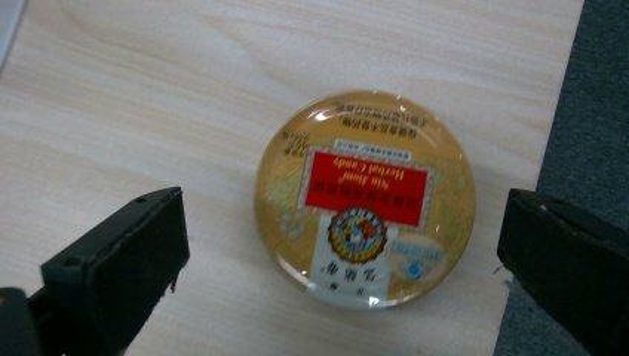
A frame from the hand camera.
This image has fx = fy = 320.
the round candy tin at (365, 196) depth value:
10.1 cm
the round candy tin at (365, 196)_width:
6.9 cm
